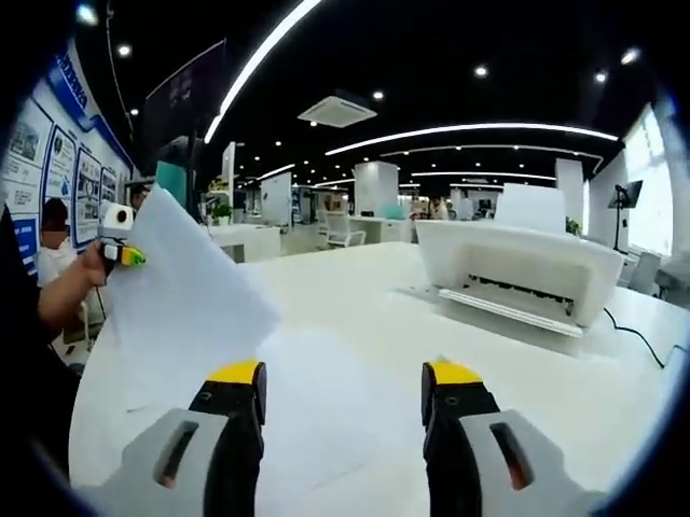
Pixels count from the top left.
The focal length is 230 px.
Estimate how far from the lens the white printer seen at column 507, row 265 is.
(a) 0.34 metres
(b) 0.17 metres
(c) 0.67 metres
(a)
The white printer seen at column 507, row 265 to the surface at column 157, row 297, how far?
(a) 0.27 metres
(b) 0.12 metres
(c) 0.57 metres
(c)
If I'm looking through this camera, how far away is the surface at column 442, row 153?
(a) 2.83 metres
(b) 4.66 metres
(b)
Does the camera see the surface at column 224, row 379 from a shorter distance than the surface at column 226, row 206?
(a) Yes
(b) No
(a)
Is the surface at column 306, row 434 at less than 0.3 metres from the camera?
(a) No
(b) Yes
(b)
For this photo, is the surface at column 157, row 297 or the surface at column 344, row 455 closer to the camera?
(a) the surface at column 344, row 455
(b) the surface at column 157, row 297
(a)
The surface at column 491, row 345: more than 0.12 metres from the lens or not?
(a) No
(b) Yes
(b)
